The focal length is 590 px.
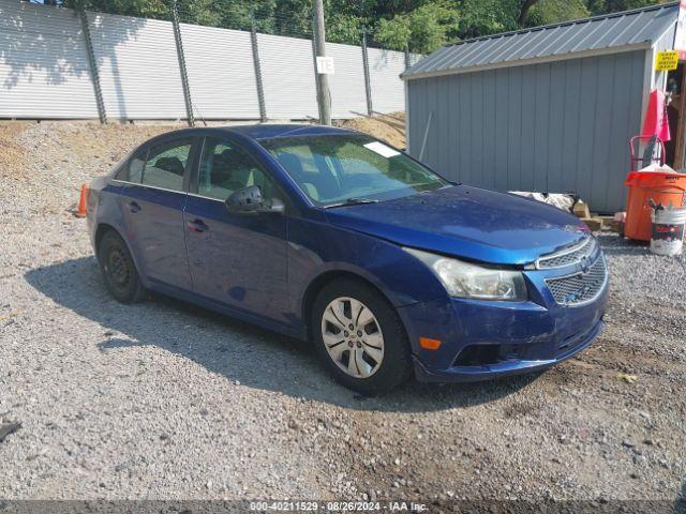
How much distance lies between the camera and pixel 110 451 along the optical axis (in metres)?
3.22

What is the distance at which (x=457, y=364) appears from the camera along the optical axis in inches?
132

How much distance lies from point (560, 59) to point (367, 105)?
45.8 ft

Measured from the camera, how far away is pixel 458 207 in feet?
13.0

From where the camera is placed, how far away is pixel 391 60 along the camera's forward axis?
23219mm

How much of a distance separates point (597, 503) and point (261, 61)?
17.1 m

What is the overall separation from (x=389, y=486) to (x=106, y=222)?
3917 millimetres

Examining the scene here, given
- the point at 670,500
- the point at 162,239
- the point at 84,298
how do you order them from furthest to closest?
the point at 84,298, the point at 162,239, the point at 670,500

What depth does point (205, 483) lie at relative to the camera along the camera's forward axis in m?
2.93

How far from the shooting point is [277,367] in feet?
13.6

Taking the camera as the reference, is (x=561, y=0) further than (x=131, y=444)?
Yes

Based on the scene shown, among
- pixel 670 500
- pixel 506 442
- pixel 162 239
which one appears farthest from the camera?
pixel 162 239

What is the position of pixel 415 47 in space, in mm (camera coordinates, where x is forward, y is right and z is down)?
(25000, 3073, -8901)

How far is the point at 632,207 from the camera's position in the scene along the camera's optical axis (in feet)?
22.9

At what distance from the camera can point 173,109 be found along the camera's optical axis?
50.4ft

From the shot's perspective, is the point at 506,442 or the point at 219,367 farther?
the point at 219,367

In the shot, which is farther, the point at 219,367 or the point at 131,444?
the point at 219,367

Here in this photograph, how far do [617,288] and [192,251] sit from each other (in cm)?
397

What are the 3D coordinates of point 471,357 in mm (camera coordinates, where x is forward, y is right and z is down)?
(3363, 732, 573)

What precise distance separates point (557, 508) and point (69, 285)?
17.6 ft

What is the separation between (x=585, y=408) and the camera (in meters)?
3.49

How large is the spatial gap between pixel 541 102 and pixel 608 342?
581 cm

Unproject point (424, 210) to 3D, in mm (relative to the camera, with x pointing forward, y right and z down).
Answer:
(3848, 536, -305)
